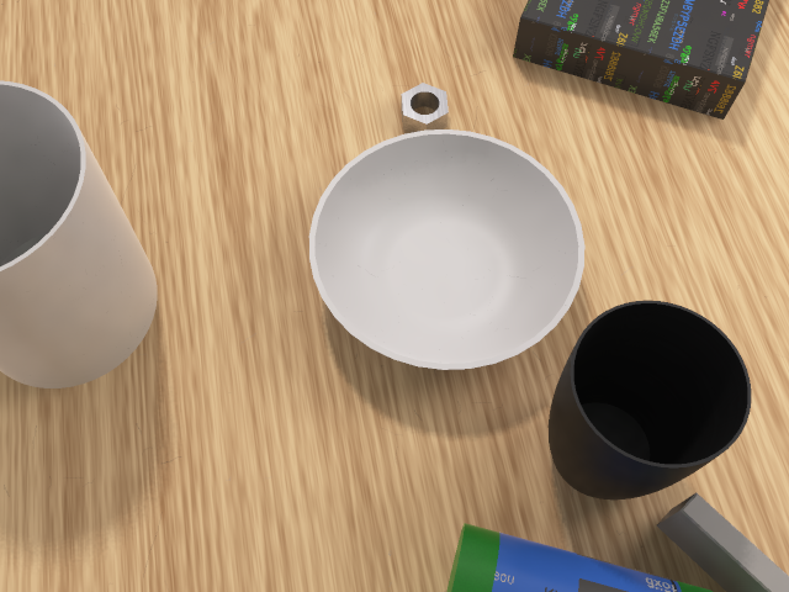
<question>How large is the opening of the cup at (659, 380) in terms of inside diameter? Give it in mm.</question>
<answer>63 millimeters</answer>
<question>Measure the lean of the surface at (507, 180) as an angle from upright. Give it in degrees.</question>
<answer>39 degrees</answer>
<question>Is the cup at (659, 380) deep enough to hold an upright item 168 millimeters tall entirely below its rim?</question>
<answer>No</answer>
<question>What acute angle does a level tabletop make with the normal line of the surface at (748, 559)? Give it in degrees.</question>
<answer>89 degrees</answer>
